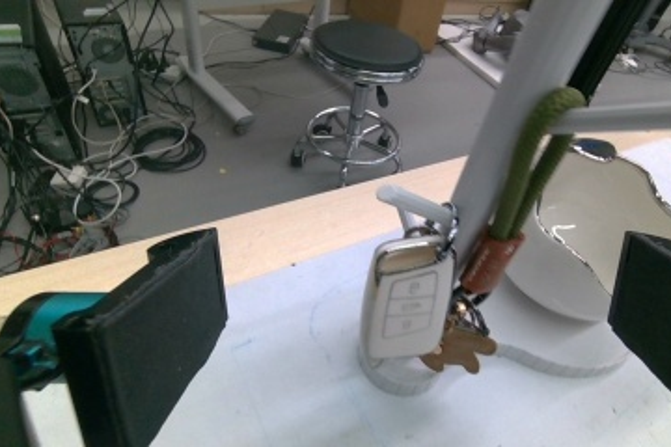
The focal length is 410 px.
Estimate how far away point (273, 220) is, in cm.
35.7
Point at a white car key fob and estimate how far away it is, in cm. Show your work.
Pixel: (410, 272)
Edge pixels: (366, 291), (447, 302)
Size in the image = √((447 - 366)² + (302 - 291)²) = 82 px
Actual size ≈ 3.7 cm
Distance = focal length × actual size / size in the image = 410 × 3.7 / 82 = 18.5 cm
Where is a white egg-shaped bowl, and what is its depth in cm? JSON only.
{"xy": [599, 202], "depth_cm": 32.1}
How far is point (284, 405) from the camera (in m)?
0.23
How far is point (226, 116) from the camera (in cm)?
151.0
